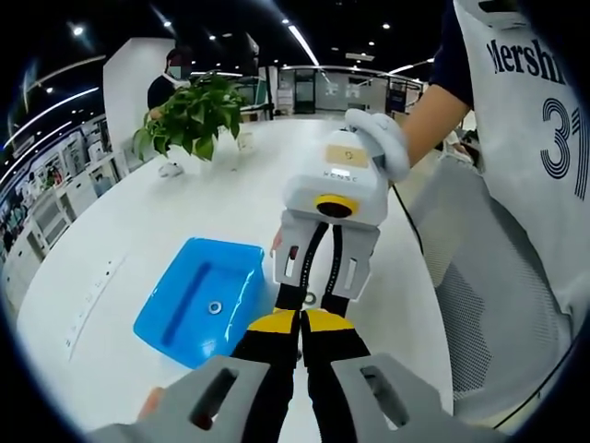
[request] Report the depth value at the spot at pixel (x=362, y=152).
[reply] 10.8 centimeters
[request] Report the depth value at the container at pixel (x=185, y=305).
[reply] 21.7 centimeters
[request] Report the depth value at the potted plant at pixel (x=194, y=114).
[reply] 39.5 centimeters
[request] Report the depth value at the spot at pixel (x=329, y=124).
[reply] 133.2 centimeters
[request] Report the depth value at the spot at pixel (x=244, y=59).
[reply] 127.2 centimeters
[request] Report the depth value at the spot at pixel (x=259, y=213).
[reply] 39.6 centimeters
